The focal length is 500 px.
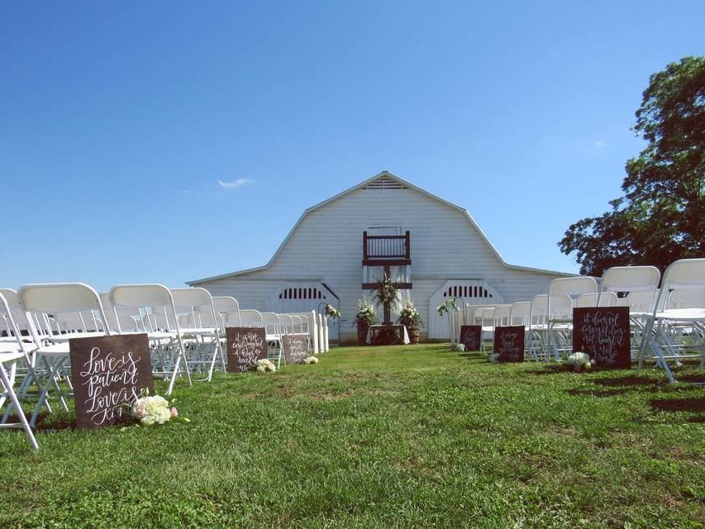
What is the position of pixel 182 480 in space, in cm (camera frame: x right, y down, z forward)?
(-74, 94, 214)

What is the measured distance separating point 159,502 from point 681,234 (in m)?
26.9

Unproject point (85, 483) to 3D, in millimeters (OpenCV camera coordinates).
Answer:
(-1163, 956, 2127)

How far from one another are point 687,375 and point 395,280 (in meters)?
17.7

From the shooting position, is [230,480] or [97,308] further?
[97,308]

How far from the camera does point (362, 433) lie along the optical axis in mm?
2822

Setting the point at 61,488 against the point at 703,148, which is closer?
the point at 61,488

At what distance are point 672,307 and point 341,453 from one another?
6057 millimetres

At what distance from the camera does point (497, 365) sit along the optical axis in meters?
6.19

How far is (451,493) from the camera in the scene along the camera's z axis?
1.98 m

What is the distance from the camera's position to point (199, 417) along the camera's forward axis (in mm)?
3407

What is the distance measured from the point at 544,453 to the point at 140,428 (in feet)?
8.04

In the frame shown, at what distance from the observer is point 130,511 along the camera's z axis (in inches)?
74.0

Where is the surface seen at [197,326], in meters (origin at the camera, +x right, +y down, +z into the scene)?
(-2.67, 1.06, 8.45)

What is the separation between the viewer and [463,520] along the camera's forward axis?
1791 mm

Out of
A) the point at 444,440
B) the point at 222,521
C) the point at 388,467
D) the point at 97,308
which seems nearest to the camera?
the point at 222,521

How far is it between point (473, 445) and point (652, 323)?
2964 mm

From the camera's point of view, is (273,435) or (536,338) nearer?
(273,435)

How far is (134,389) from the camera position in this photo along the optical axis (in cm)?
356

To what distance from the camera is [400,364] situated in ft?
26.1

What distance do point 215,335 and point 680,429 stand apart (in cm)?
512

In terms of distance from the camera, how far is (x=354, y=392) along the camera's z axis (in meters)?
4.21

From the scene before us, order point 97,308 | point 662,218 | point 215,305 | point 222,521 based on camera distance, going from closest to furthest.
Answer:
point 222,521
point 97,308
point 215,305
point 662,218
